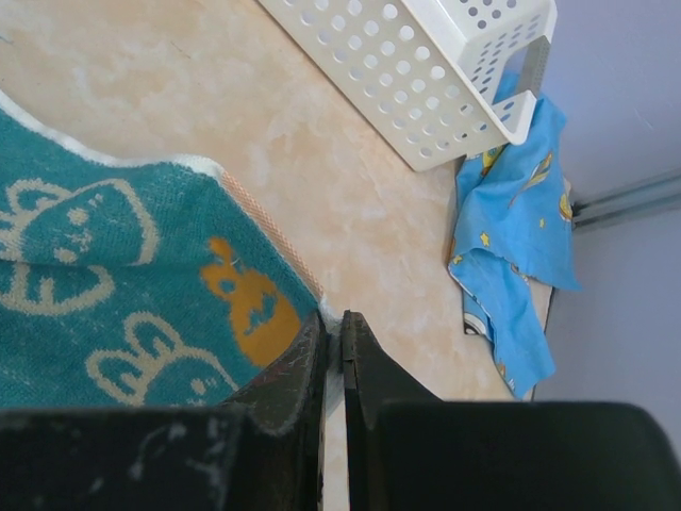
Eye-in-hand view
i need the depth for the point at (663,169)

Roughly 20.0 inches

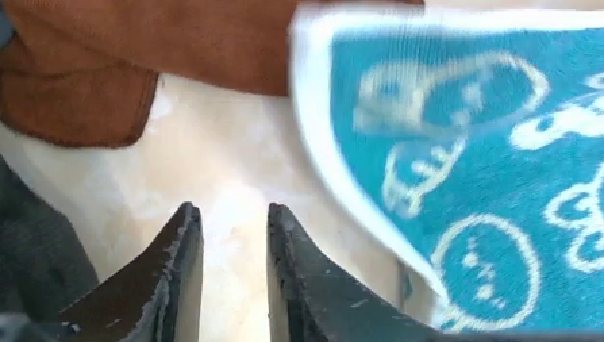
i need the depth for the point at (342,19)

Roughly 9.9 inches

